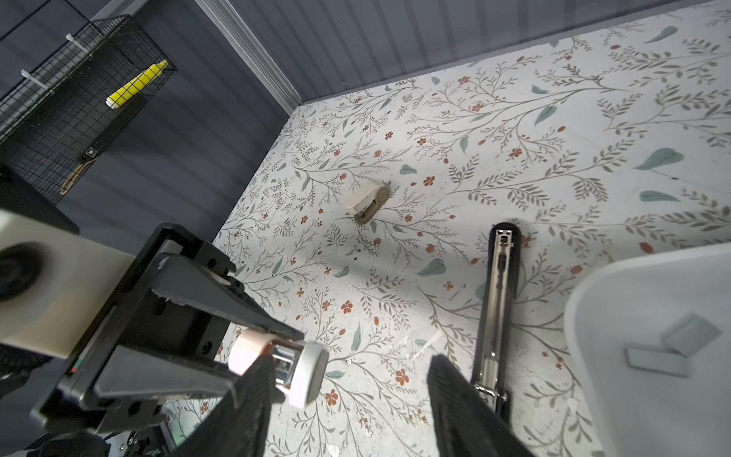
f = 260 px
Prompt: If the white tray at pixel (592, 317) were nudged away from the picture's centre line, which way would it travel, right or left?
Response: right

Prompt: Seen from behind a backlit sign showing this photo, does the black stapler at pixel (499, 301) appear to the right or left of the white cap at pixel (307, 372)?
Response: left

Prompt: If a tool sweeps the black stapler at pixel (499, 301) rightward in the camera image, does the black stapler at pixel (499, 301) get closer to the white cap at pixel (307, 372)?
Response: no

